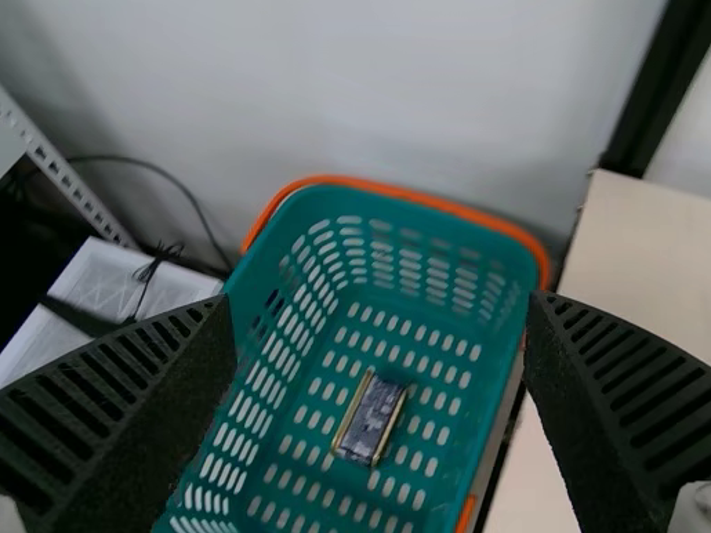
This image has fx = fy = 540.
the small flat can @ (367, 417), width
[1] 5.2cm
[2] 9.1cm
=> 1
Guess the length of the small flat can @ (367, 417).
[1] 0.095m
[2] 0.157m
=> 1
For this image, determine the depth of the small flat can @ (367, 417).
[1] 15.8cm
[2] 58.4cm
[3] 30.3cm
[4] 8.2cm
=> 2
